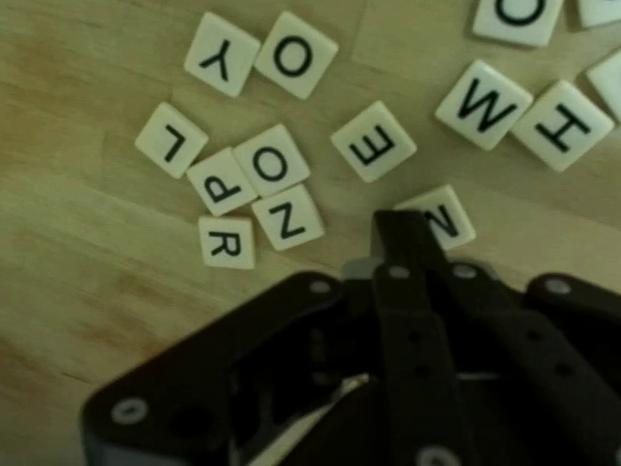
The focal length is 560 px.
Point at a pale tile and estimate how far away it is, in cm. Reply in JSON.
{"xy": [485, 102], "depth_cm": 15.1}
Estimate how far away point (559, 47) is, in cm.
14.5
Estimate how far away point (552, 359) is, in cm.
9.1
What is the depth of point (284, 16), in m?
0.156
